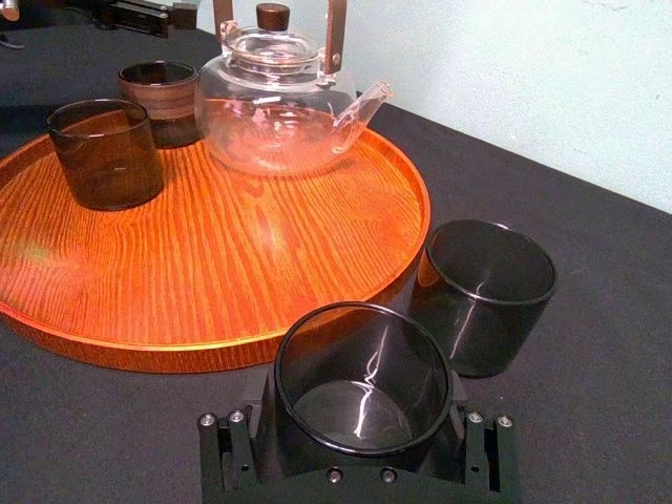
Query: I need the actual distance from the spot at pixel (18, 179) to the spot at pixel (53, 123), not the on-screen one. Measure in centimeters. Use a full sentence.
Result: The 3D distance between the spot at pixel (18, 179) and the spot at pixel (53, 123) comes to 7.8 cm.
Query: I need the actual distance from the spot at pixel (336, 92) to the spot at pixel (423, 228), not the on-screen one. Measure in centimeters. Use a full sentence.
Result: The 3D distance between the spot at pixel (336, 92) and the spot at pixel (423, 228) comes to 13.3 cm.
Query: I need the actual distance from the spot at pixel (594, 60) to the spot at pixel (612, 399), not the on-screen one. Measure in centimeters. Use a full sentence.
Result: The 3D distance between the spot at pixel (594, 60) and the spot at pixel (612, 399) comes to 31.4 cm.
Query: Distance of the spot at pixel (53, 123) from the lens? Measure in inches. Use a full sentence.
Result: Seen from the camera, the spot at pixel (53, 123) lies at a depth of 11.2 in.
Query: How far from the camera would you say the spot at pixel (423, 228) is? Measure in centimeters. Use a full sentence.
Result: Relative to the camera, the spot at pixel (423, 228) sits at a depth of 30.1 cm.
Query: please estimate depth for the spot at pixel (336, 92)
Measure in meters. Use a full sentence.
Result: The range from the camera to the spot at pixel (336, 92) is 0.334 m.
